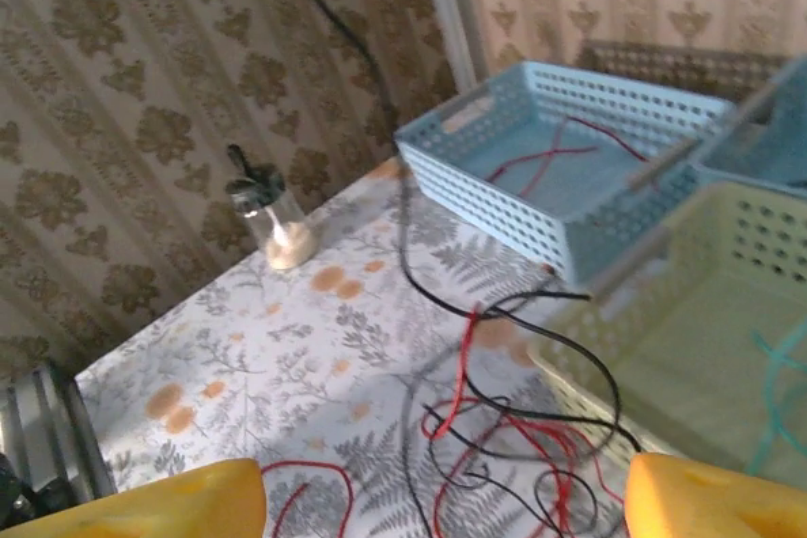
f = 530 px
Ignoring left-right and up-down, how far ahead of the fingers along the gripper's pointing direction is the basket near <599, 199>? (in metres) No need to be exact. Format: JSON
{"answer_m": 0.33}
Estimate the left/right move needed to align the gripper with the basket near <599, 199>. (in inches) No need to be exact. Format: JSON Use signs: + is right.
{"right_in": 5}
